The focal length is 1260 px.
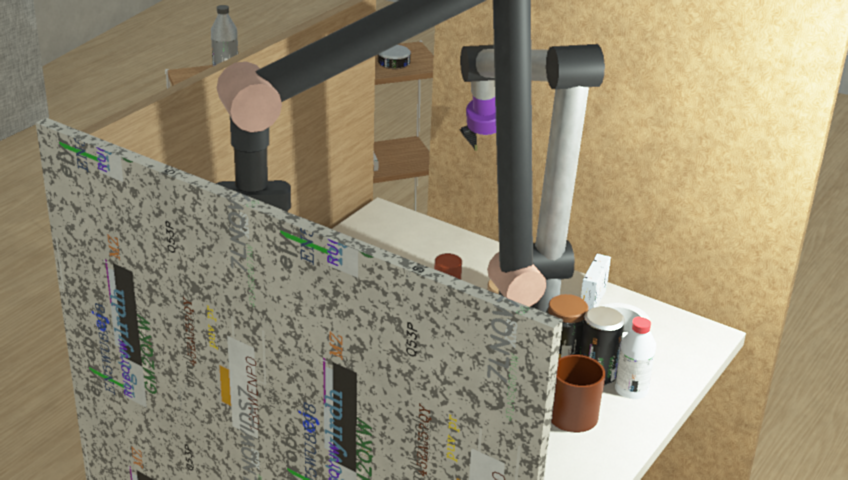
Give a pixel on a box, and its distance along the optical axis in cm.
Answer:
[595, 281], 224.7 cm

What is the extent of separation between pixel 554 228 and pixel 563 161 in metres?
0.134

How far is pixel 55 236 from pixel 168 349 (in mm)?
242

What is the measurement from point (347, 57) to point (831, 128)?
12.219ft

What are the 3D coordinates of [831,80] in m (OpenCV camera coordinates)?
(0.707, -0.277, 2.190)

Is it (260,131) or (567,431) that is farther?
(567,431)

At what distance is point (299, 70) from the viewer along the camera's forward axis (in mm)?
1680

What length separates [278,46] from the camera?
7.230ft

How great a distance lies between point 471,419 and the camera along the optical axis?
5.030ft

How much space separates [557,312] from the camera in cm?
209.8

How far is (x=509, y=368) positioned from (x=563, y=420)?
0.571 m

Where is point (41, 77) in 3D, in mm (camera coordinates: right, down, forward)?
(-1433, -609, 4728)

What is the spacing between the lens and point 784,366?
3656 mm

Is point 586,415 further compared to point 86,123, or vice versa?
point 86,123

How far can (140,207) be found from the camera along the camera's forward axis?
1720mm

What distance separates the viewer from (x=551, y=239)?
2135 millimetres

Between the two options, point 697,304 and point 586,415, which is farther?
point 697,304

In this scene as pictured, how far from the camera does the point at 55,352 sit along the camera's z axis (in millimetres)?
3593

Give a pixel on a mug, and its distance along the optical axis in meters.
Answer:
(577, 393), 1.966 meters
